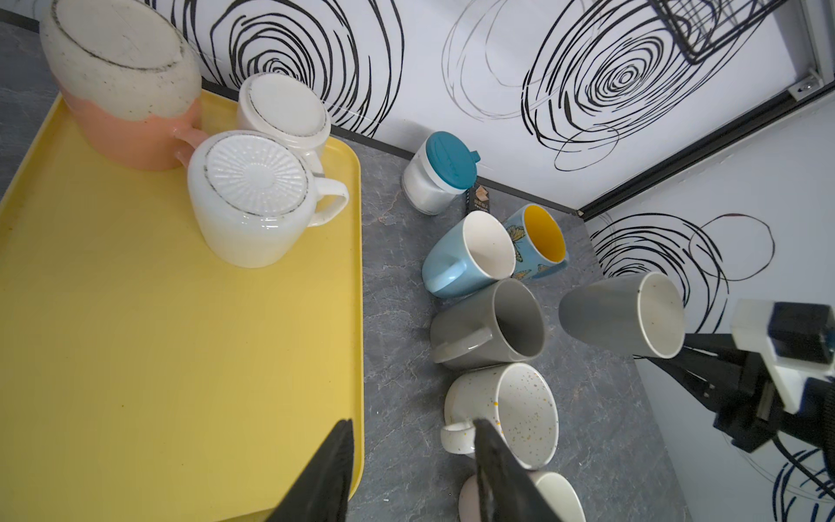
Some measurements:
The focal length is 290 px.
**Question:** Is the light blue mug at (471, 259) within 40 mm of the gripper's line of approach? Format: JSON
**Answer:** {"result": false}

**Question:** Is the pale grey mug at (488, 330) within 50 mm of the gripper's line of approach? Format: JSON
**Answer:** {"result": false}

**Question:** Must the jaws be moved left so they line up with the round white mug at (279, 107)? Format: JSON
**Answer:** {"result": true}

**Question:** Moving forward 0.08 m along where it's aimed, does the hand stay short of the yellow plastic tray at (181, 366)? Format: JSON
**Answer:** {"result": true}

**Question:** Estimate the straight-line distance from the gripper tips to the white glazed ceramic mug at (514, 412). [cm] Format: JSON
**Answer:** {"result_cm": 29.4}

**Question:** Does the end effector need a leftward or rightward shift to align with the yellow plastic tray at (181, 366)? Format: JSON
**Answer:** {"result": "left"}

